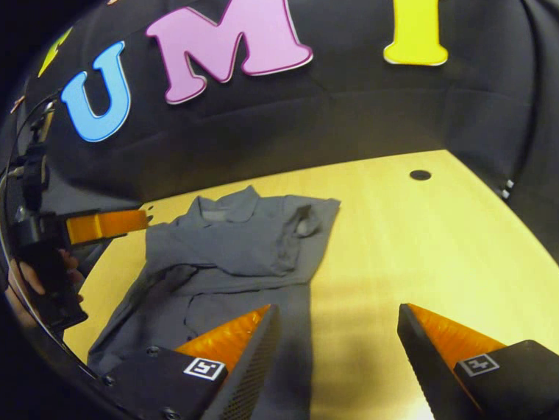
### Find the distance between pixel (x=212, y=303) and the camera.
~35.5 cm.

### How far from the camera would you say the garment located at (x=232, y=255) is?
~40.2 cm.

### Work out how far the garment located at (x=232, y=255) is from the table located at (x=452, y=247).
~37.8 cm.

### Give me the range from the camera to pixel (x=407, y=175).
~52.7 cm.

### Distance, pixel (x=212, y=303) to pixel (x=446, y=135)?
~74.8 cm.

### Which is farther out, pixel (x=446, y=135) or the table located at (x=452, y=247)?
Pixel (x=446, y=135).

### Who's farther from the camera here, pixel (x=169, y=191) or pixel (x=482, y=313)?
Pixel (x=169, y=191).

